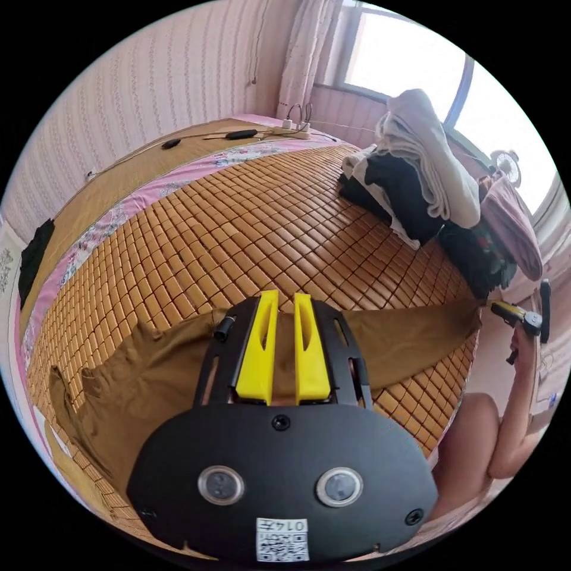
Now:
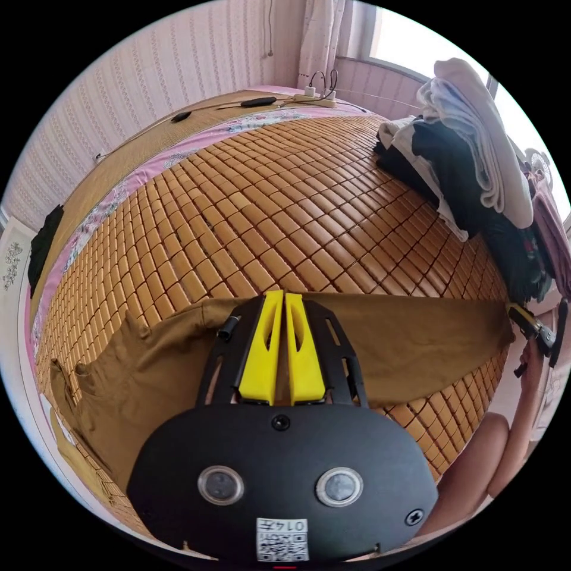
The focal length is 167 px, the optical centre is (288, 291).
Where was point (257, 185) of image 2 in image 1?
[242, 216]
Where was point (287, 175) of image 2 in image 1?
[266, 208]
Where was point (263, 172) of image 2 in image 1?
[247, 206]
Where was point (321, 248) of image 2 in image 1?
[293, 264]
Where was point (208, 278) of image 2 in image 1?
[208, 289]
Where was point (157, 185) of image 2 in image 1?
[156, 212]
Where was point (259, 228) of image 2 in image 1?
[245, 250]
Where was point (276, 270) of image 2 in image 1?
[260, 282]
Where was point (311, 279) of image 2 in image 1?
[286, 286]
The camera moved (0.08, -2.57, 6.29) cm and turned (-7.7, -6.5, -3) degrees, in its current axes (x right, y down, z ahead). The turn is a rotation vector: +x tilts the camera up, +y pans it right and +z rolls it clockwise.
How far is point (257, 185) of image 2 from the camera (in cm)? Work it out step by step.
In image 1: (242, 216)
Lens distortion: too large to triangulate
Depth ≈ 22.6 cm
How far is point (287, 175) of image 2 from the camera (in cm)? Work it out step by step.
In image 1: (266, 208)
Lens distortion: too large to triangulate
Depth ≈ 23.6 cm
